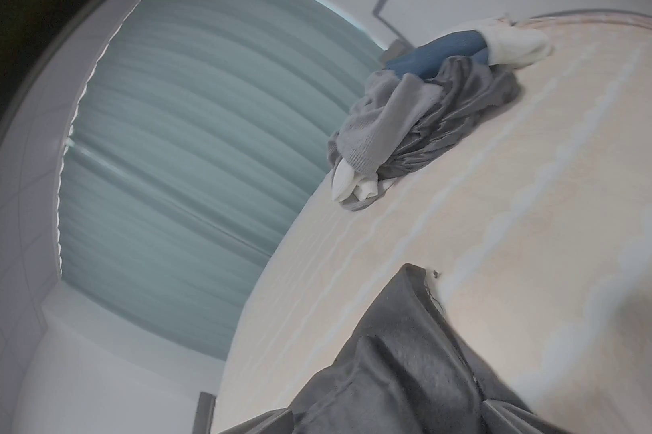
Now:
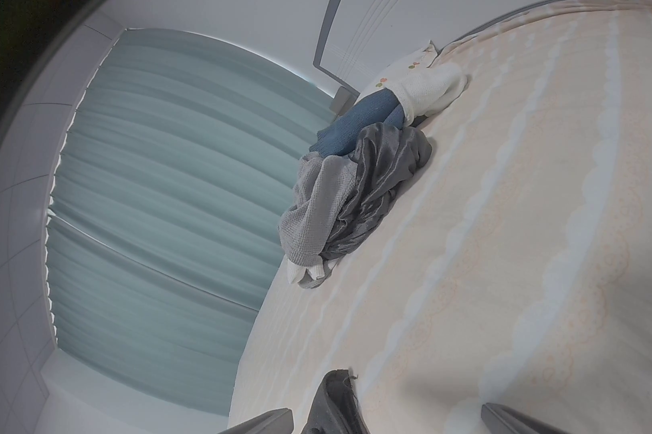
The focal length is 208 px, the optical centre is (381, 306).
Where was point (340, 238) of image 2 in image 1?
[409, 151]
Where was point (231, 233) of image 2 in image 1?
[256, 171]
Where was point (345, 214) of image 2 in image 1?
[422, 126]
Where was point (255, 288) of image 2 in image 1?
[271, 232]
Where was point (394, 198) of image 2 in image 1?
[478, 123]
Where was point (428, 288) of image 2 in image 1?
[540, 184]
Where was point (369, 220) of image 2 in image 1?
[447, 136]
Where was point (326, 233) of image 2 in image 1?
[394, 144]
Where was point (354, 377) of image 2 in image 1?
[434, 276]
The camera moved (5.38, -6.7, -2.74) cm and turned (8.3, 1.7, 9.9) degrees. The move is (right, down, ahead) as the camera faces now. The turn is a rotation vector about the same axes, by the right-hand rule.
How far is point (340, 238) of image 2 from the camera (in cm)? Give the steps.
Same point in image 1: (409, 151)
Lens distortion: too large to triangulate
Depth by eye ≈ 27.4 cm
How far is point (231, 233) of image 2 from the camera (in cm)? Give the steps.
Same point in image 1: (256, 171)
Lens distortion: too large to triangulate
Depth by eye ≈ 125.2 cm
